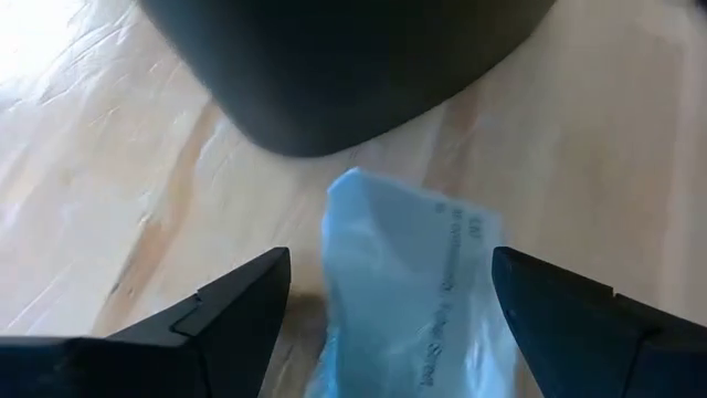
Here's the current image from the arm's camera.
the pale bluish-white printed scrap near <414, 292> up/down offset (gripper frame) (centimeters): 1 down
